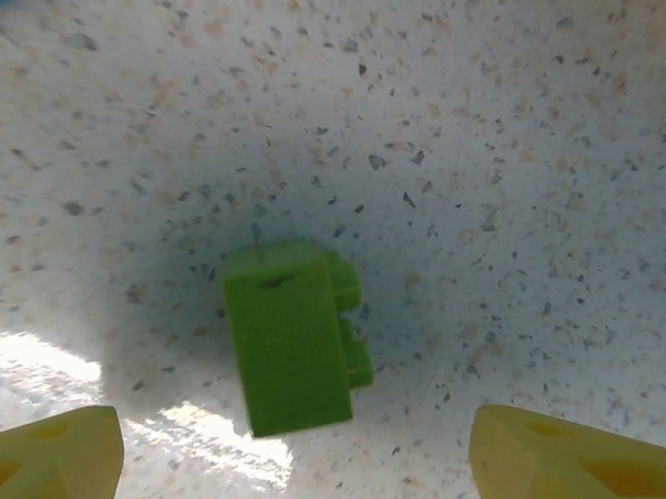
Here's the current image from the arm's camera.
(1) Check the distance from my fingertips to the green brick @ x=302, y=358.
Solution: Around 1.5 cm to the green brick @ x=302, y=358.
